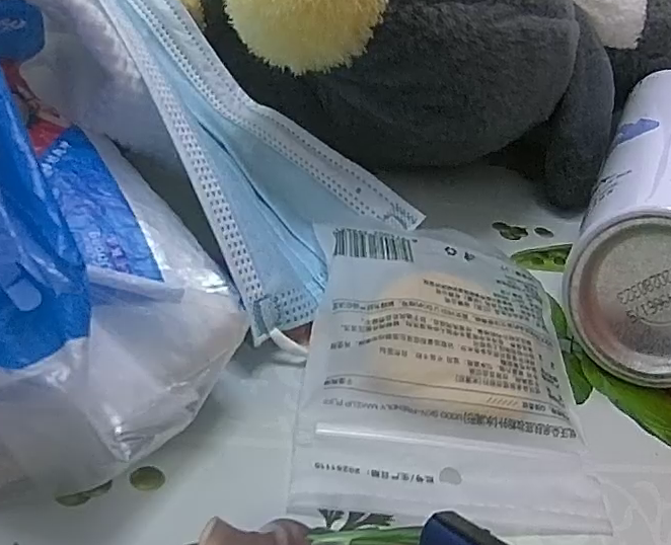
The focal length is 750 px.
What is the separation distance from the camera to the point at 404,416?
0.631 ft

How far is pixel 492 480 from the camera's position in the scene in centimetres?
17.8

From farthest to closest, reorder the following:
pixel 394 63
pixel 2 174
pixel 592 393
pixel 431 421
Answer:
pixel 394 63, pixel 592 393, pixel 431 421, pixel 2 174

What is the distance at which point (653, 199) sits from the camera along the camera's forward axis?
0.204 metres

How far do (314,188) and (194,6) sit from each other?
9.3 centimetres

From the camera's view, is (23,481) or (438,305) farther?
(438,305)

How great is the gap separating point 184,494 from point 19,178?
79 mm

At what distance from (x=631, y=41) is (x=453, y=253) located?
185mm

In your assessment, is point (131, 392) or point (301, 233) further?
point (301, 233)

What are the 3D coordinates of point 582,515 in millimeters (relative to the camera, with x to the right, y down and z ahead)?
(63, 57, 172)

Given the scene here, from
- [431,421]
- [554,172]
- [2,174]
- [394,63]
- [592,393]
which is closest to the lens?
[2,174]

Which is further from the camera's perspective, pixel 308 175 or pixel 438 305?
pixel 308 175

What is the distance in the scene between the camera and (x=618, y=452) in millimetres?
193

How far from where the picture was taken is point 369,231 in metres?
0.246

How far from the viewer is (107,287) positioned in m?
0.156

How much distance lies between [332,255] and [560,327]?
8.0cm

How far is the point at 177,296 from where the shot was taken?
16.6 centimetres

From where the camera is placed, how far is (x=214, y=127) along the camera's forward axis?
0.825 ft

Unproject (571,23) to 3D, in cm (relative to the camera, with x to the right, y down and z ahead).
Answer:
(9.4, -9.6, 27.2)

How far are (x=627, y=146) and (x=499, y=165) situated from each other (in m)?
0.080

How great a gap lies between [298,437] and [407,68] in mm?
125

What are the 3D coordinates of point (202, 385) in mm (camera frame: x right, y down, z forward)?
(-30, 26, 168)

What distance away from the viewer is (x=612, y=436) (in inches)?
7.82
